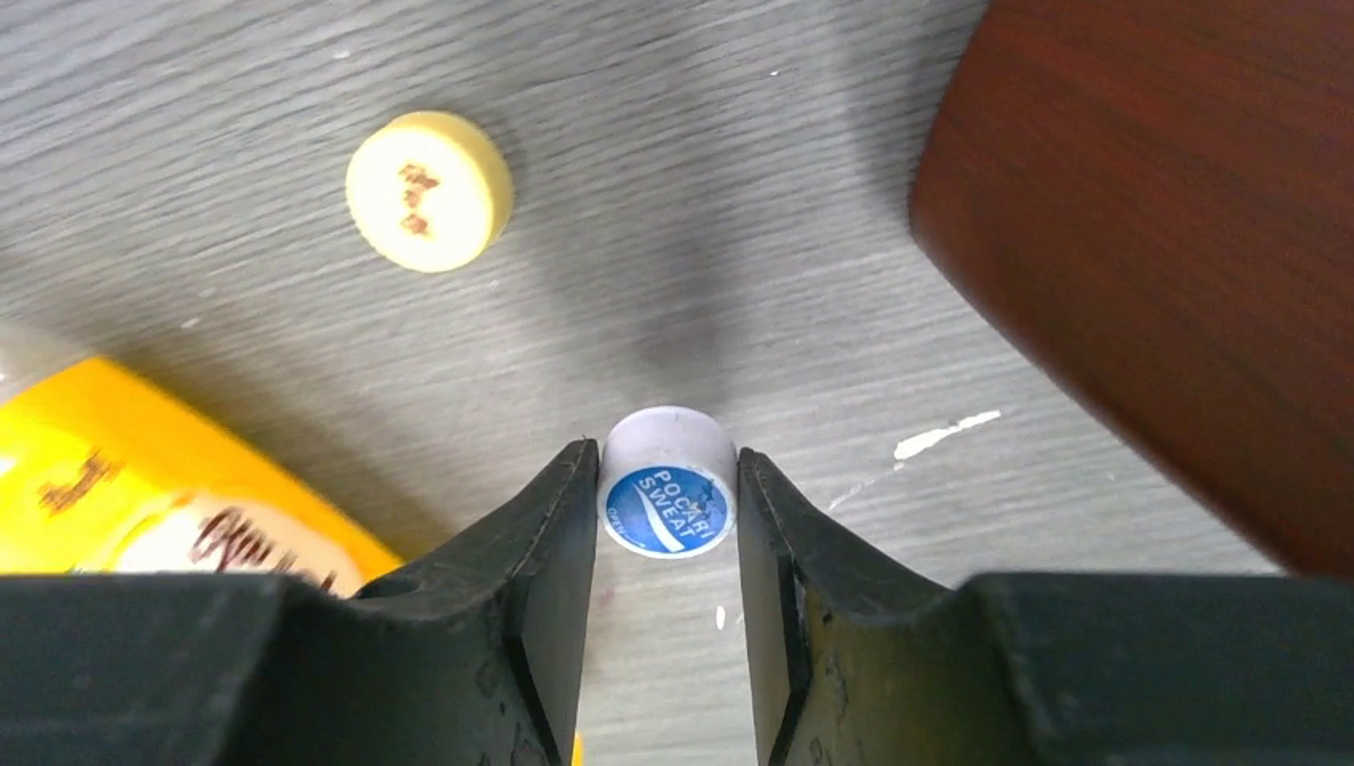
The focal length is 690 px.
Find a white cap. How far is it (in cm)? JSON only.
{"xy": [669, 455], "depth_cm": 13.5}
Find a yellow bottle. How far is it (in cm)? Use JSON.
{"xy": [138, 493], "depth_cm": 14.6}
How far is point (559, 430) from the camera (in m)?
0.18
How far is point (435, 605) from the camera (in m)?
0.07
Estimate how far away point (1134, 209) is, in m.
0.08
